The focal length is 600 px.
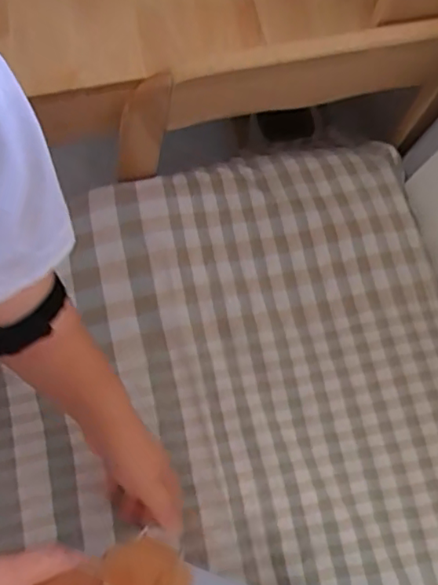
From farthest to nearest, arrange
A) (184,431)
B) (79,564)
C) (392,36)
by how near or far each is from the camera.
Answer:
(184,431) > (392,36) > (79,564)

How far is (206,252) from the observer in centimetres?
69.2

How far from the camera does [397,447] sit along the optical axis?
0.67m

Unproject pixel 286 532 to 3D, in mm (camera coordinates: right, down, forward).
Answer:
(69, 247, 649)

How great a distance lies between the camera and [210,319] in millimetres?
688

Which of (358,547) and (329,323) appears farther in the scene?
(329,323)

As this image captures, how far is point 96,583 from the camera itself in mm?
432

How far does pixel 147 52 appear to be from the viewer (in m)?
0.61

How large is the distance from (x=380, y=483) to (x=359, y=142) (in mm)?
456

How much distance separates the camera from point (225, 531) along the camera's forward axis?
65.1 cm

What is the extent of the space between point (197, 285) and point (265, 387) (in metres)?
0.14

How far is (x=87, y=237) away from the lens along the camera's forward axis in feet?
2.38

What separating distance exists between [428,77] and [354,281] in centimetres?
25.0

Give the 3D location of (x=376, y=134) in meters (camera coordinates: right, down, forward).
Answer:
(0.218, -0.220, 0.831)

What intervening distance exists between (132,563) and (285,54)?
46.8 centimetres

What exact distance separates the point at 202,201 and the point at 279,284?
13.4cm

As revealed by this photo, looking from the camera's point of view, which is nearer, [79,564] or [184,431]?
[79,564]

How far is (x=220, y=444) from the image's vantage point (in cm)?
66.3

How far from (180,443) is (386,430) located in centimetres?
22.2

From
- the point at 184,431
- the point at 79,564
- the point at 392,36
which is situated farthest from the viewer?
the point at 184,431

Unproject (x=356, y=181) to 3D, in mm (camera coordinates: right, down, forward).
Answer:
(175, -141, 763)

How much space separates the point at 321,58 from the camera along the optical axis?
59.0cm
